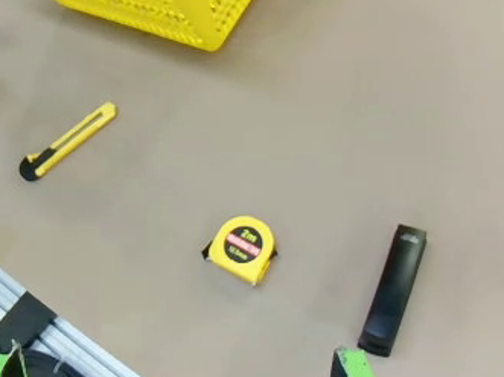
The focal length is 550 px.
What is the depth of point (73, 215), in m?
0.64
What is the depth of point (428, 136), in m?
0.54
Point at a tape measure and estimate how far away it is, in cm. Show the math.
Pixel: (244, 247)
Opposite edges: (229, 271), (258, 219)
Apparent span = sqrt((258 - 229)^2 + (271 - 219)^2) = 60 px
True span: about 5.8 cm
Depth = focal length * true span / apparent span = 550 * 5.8 / 60 = 53.2 cm
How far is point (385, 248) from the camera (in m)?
0.51
